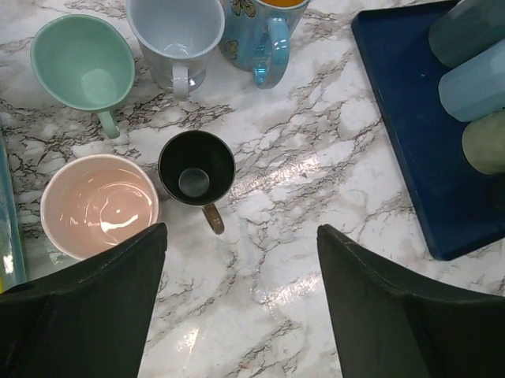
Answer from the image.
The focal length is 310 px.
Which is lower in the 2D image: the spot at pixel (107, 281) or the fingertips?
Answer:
the spot at pixel (107, 281)
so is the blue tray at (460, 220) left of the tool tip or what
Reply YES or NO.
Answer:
NO
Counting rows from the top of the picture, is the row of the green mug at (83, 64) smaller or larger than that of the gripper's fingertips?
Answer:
smaller
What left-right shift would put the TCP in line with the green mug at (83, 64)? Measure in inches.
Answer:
6.9in left
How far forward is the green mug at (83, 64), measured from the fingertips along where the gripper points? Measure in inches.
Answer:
9.2in
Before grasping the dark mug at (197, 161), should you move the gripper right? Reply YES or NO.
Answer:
NO
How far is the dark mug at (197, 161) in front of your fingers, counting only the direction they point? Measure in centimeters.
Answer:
15.8cm
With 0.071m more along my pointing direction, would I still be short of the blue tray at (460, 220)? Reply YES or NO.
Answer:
YES
